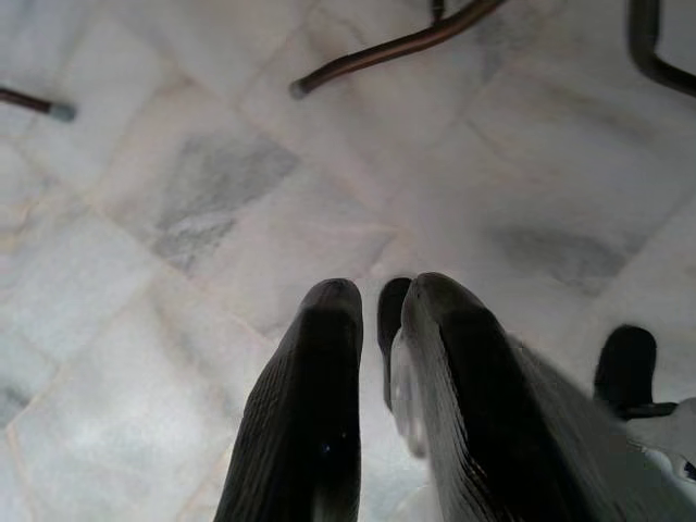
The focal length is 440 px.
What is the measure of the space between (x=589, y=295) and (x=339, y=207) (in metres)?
0.370

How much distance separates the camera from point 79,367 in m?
0.674

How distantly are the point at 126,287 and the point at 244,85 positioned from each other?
352 millimetres

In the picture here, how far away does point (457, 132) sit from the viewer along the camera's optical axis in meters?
0.638

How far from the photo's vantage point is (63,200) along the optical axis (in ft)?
2.246

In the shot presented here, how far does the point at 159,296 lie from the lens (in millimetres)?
666

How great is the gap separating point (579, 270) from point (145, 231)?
633 millimetres

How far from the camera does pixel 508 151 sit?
638mm

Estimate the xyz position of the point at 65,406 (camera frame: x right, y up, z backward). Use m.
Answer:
(-0.434, -0.218, -0.674)

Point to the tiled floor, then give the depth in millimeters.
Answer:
(164, 196), 669 millimeters

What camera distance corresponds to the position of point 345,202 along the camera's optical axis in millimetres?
644

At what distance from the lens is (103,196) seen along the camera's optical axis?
0.679 m

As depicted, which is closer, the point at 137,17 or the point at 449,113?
the point at 449,113

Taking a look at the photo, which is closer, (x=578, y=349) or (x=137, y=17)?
(x=578, y=349)

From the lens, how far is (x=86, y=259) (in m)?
0.678

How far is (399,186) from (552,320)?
283 millimetres

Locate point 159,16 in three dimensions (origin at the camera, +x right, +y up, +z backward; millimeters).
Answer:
(-315, 400, -723)
